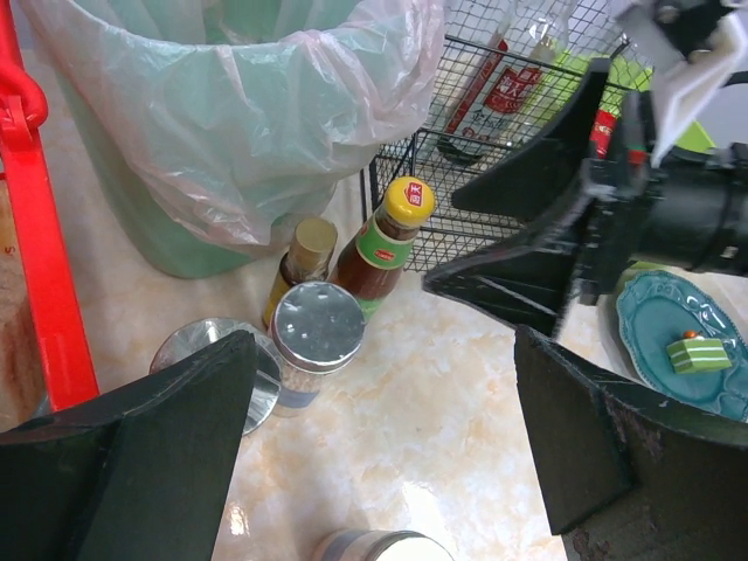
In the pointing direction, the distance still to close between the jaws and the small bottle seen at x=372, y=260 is 5.7 in.
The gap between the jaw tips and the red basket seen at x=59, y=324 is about 4.5 in.
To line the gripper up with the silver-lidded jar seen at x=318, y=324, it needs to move 1.5 in to the left.
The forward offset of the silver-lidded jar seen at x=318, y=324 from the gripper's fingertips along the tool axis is 3.1 in.
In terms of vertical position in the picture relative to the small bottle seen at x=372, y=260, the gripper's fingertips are further down.
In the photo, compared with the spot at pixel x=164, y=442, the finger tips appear higher.
